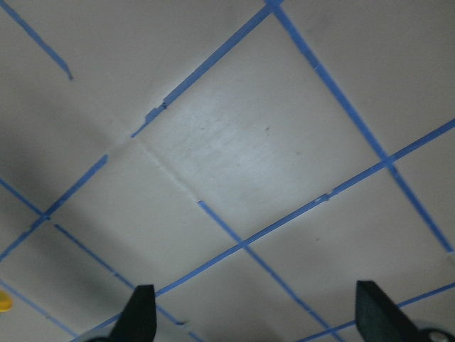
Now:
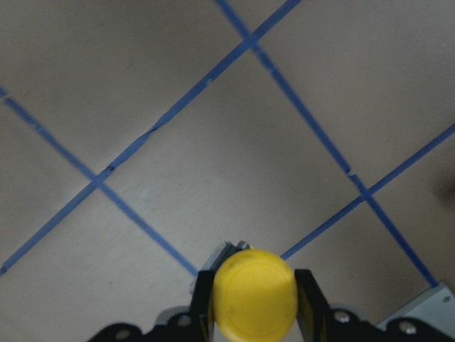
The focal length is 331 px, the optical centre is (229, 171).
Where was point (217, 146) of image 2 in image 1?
out of view
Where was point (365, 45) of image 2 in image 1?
out of view
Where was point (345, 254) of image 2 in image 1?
out of view
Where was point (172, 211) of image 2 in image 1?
[350, 46]
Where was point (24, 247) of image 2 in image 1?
[186, 82]
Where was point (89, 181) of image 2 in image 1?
[264, 3]
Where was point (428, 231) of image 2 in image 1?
out of view
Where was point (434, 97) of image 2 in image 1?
out of view
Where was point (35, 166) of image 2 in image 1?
out of view
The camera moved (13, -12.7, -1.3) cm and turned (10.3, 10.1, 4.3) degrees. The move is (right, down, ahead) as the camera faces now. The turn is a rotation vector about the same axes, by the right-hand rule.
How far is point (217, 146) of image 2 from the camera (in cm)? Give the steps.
Match in image 1: out of view, so can't triangulate
Depth ≈ 39.5 cm
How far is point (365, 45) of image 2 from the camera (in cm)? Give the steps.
Match in image 1: out of view, so can't triangulate
Depth ≈ 36.6 cm
